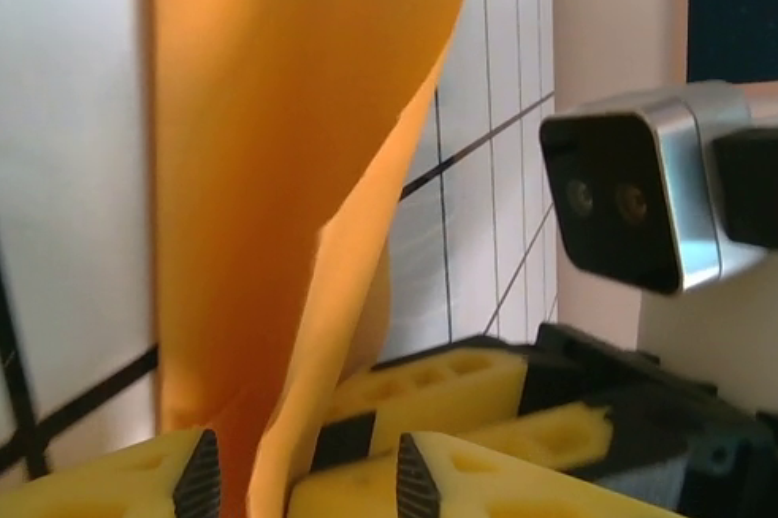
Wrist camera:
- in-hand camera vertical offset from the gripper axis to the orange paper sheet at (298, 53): up 0.046 metres
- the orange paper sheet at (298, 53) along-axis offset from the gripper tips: 0.073 metres
